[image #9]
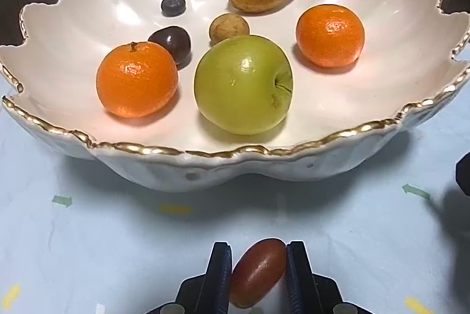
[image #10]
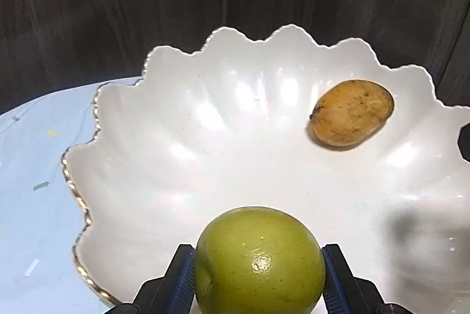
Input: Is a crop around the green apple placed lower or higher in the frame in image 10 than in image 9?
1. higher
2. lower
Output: 2
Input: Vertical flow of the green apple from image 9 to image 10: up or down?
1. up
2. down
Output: 2
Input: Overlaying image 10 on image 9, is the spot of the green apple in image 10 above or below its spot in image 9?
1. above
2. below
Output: 2
